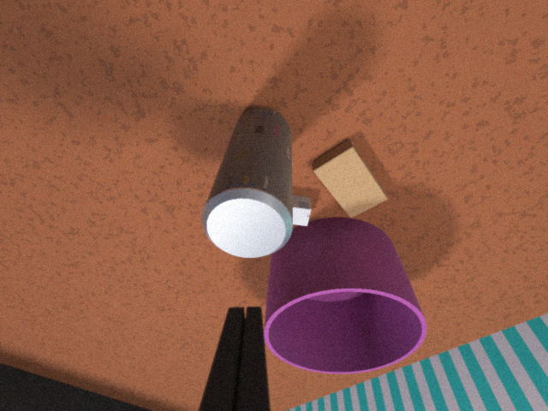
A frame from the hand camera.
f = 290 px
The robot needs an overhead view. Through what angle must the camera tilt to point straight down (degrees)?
37
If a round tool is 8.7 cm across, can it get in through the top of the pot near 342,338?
Yep
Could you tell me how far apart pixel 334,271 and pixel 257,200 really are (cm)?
14.5
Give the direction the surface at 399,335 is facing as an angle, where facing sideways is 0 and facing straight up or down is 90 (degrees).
0
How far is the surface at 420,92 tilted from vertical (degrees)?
90
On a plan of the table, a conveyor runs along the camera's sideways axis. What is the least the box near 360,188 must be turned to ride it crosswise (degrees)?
41
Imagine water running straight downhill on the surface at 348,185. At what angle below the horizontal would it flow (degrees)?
0
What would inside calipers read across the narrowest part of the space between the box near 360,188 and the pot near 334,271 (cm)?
1.2
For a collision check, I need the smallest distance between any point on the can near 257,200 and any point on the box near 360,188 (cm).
2.9
